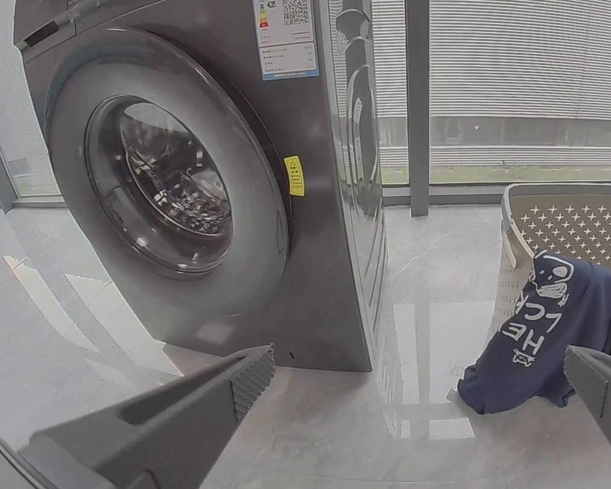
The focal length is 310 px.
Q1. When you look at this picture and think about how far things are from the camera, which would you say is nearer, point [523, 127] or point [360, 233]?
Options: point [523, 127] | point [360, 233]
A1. point [360, 233]

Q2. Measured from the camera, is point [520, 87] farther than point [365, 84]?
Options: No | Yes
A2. Yes

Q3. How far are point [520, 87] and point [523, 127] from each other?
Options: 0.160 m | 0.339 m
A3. 0.160 m

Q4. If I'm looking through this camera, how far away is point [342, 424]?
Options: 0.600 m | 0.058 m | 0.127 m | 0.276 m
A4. 0.600 m

